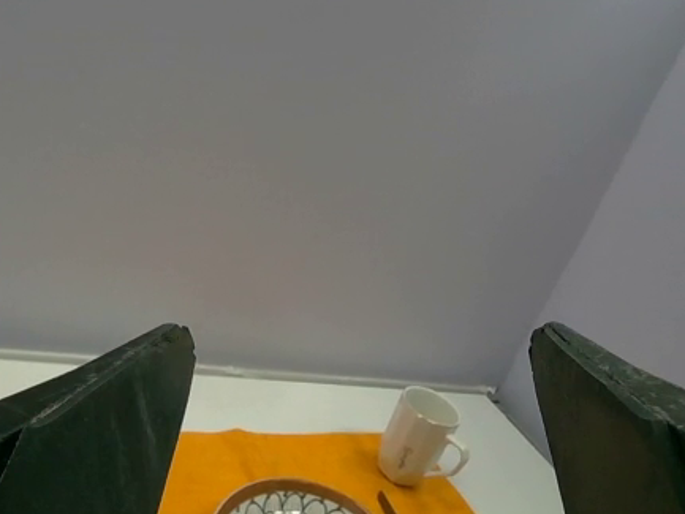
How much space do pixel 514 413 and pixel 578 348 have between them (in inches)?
43.92

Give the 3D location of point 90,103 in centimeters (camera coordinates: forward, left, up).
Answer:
(68.7, 27.0, 16.5)

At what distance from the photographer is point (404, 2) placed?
0.764m

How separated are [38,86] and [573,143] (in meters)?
0.759

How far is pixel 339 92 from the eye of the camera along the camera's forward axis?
31.04 inches

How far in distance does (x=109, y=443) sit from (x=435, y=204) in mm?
852

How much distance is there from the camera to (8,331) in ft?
2.532

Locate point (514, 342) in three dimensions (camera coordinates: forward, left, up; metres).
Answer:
(1.164, -0.331, -0.164)

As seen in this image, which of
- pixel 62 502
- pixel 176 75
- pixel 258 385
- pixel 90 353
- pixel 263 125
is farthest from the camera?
pixel 258 385

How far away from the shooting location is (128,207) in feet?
2.485

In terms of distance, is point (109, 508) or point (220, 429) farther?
point (220, 429)

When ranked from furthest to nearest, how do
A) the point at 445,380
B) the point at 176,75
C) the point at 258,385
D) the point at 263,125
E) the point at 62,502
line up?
the point at 445,380 → the point at 258,385 → the point at 263,125 → the point at 176,75 → the point at 62,502

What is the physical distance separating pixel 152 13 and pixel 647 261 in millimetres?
809

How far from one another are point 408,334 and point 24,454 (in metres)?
0.975

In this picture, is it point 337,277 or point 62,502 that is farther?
point 337,277

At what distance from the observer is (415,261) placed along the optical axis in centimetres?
97.0

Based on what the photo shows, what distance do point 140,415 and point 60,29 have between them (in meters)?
0.632

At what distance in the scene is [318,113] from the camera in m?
0.791

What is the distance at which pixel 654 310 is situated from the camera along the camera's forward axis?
953 millimetres

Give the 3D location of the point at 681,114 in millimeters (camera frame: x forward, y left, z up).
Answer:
(962, -548, 231)

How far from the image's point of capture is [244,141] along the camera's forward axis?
772 mm

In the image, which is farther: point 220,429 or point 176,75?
point 220,429

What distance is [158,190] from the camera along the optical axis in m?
0.761
